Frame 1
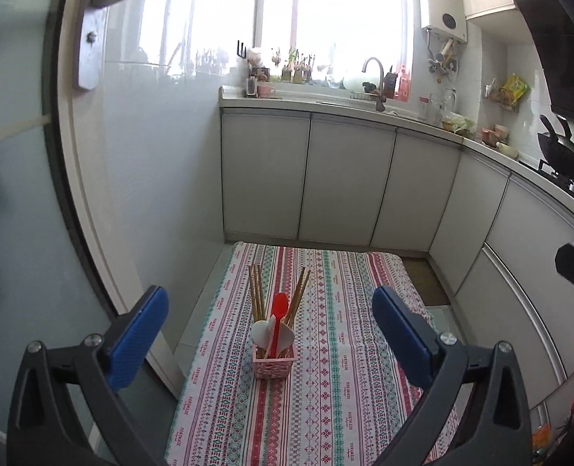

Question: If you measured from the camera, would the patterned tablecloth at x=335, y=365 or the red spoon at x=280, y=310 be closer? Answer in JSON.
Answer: {"value": "red spoon"}

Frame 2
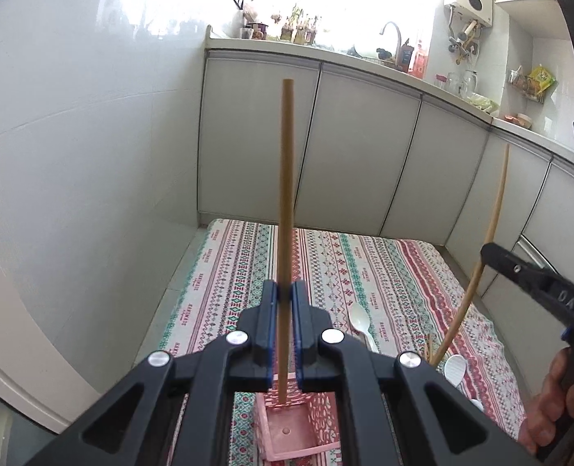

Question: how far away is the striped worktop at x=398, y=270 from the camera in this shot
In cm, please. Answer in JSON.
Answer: {"value_cm": 48.5}

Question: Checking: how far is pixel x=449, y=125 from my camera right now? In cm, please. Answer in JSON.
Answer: {"value_cm": 75.4}

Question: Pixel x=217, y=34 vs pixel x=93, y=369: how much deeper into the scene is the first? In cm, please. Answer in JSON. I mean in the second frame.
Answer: {"value_cm": 33.3}

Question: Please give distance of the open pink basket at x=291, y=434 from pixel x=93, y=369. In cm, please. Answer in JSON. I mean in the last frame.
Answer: {"value_cm": 35.8}

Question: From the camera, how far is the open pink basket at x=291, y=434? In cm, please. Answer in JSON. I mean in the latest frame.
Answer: {"value_cm": 20.6}

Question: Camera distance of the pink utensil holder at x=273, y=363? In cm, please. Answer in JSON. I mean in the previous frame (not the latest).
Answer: {"value_cm": 36.7}

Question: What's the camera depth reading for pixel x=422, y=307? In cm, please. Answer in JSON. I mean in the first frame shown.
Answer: {"value_cm": 58.4}

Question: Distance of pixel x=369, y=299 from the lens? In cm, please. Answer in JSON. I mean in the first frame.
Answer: {"value_cm": 61.0}

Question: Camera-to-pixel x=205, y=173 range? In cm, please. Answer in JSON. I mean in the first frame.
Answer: {"value_cm": 81.3}

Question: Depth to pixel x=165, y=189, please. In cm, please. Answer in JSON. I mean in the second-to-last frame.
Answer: {"value_cm": 56.9}

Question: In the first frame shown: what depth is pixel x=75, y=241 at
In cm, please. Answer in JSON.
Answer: {"value_cm": 18.6}

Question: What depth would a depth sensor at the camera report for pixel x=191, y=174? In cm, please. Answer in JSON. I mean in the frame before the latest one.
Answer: {"value_cm": 71.0}

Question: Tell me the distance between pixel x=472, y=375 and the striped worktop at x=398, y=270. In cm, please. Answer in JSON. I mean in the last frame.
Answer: {"value_cm": 26.8}

